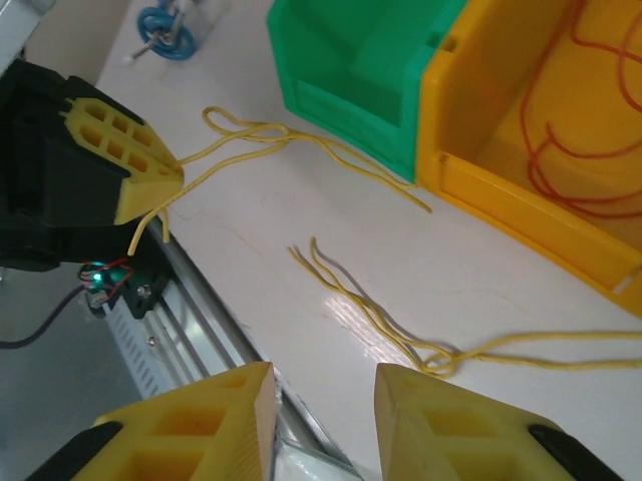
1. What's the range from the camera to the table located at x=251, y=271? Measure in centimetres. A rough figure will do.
33 cm.
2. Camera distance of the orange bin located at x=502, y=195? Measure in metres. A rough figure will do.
About 0.18 m.
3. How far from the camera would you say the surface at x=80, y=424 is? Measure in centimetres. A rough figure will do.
I'd estimate 45 cm.
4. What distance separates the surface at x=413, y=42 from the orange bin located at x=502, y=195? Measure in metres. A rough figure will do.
Just about 0.14 m.
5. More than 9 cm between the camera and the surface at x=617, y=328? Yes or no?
Yes
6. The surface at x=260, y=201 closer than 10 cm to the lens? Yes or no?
No
